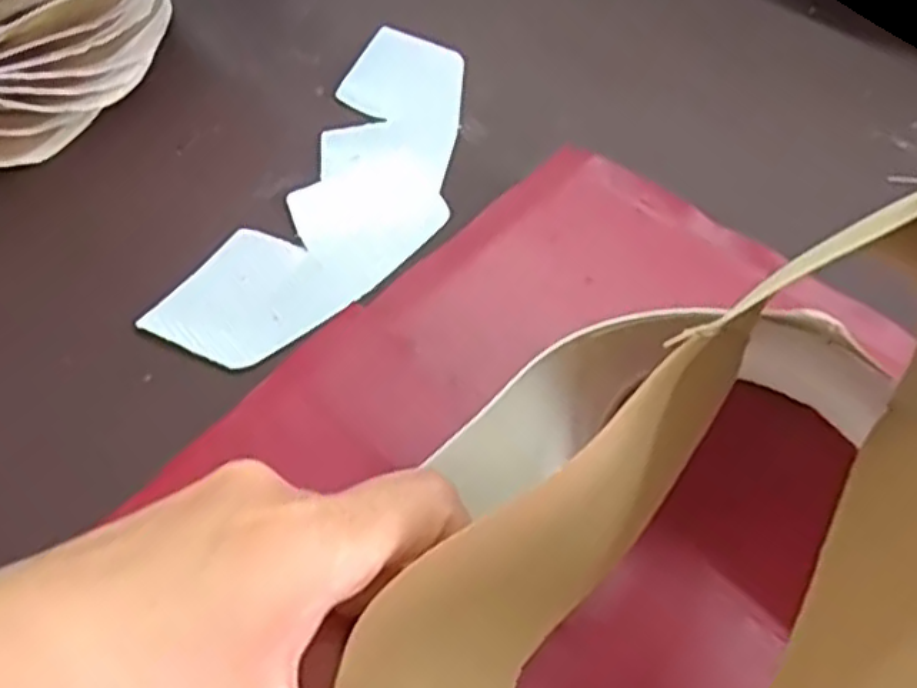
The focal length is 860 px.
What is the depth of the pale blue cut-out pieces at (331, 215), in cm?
39.6
